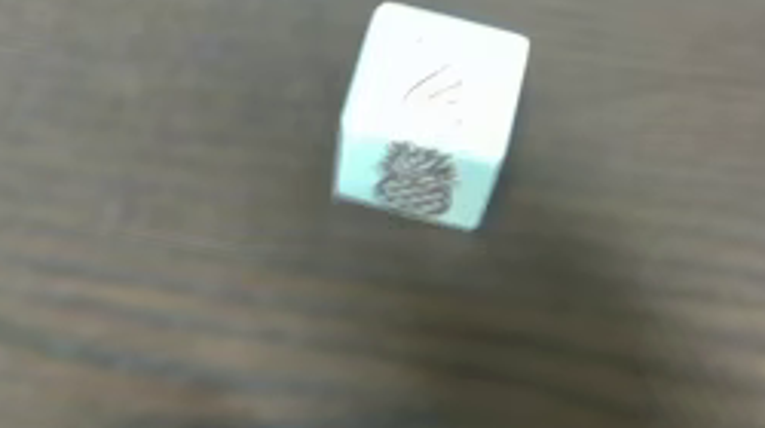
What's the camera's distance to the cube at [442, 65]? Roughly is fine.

19 cm

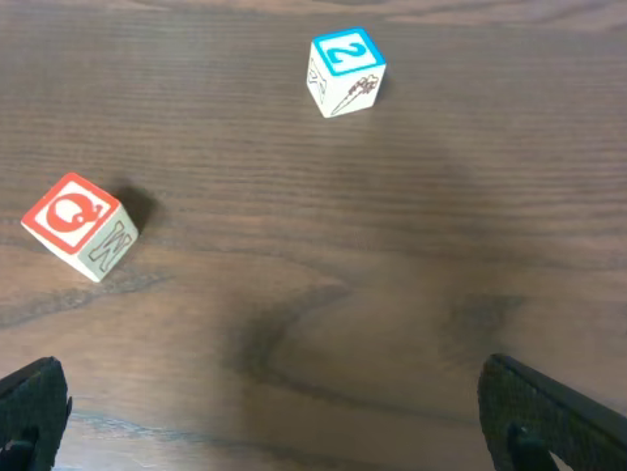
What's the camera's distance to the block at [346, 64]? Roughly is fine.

21 cm

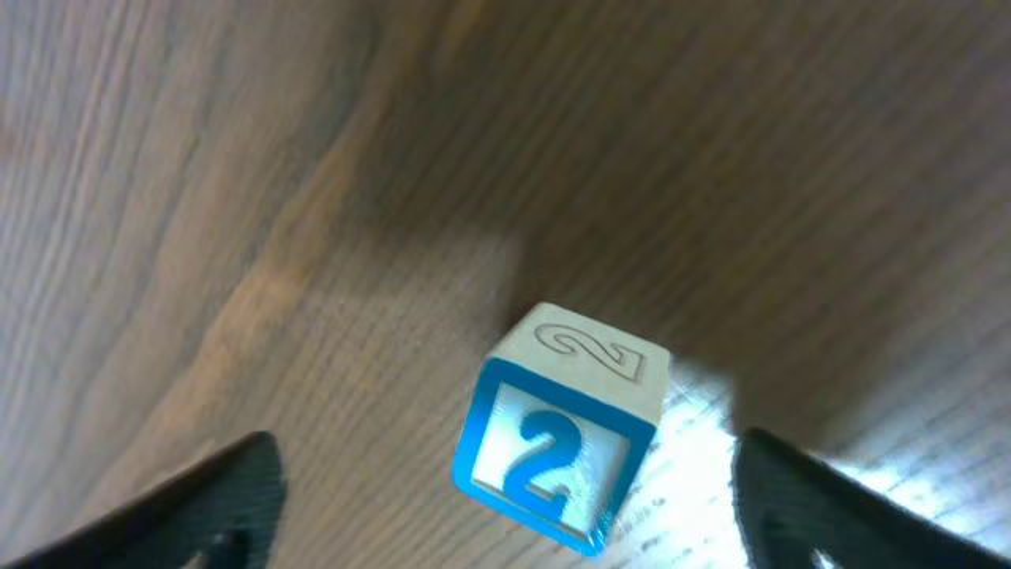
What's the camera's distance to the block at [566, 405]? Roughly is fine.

8 cm

